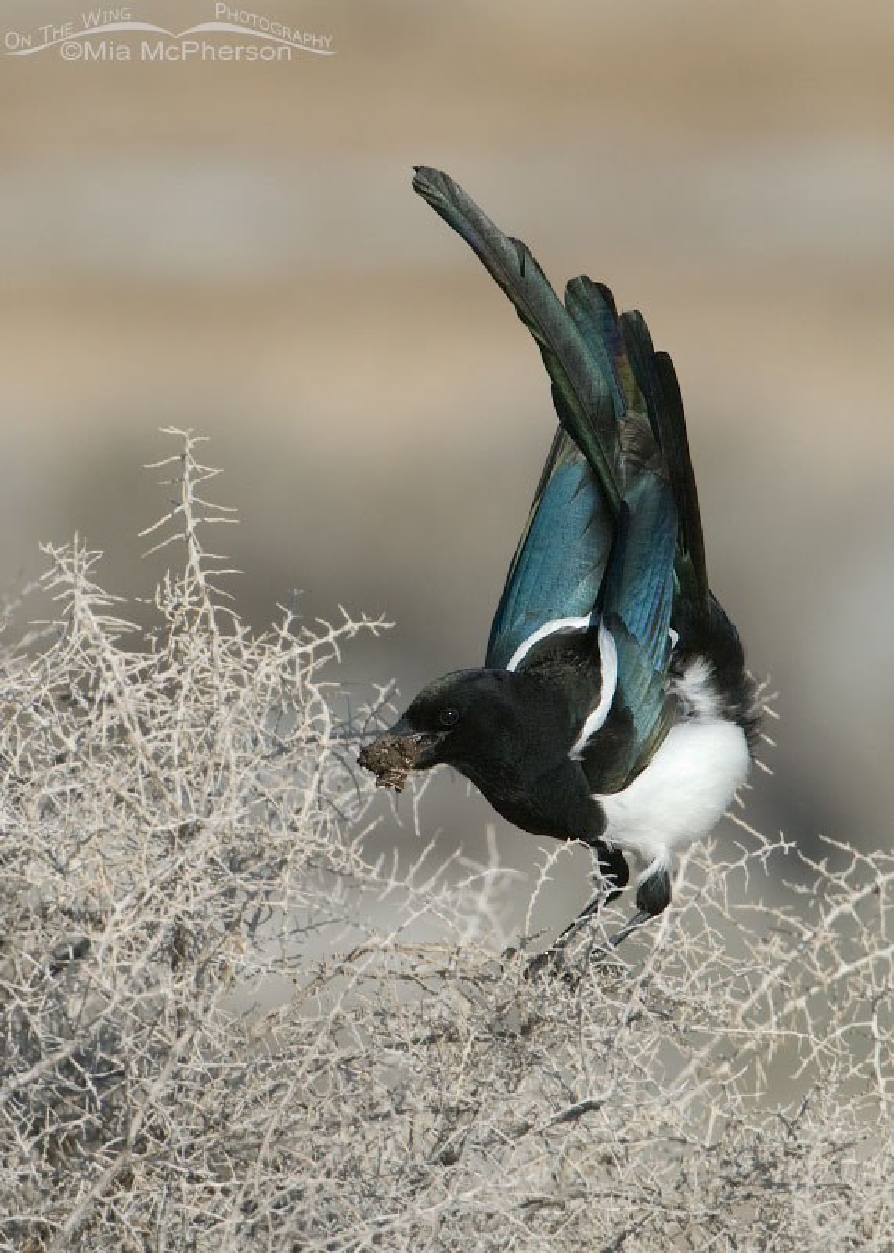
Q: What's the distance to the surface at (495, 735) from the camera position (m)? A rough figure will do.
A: About 1.24 m.
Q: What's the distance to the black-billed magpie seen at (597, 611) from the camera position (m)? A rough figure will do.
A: About 1.36 m.
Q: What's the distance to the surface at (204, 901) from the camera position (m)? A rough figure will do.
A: About 1.06 m.
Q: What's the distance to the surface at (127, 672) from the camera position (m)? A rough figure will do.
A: About 1.09 m.
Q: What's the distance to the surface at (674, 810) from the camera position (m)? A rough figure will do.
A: About 1.33 m.
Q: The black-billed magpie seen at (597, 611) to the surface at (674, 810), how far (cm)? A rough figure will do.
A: About 11 cm.
